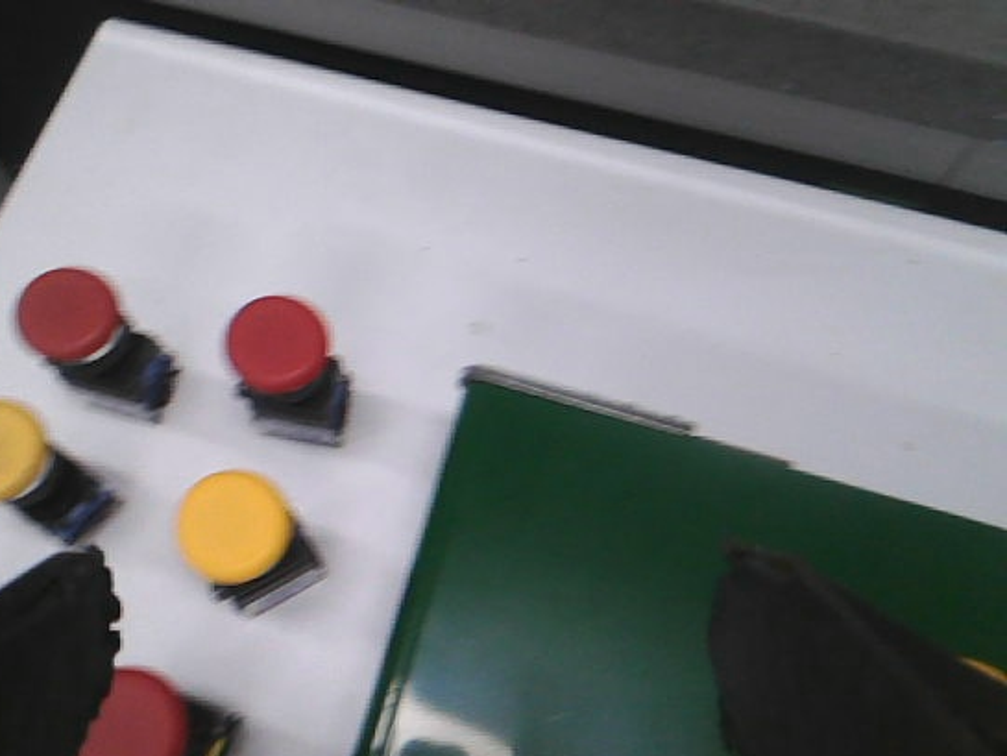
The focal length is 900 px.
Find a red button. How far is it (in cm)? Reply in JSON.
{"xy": [69, 315], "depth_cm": 32.4}
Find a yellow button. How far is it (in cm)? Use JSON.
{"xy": [233, 518], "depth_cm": 29.3}
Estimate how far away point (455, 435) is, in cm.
31.1
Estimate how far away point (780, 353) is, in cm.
38.9
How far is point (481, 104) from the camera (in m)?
0.446
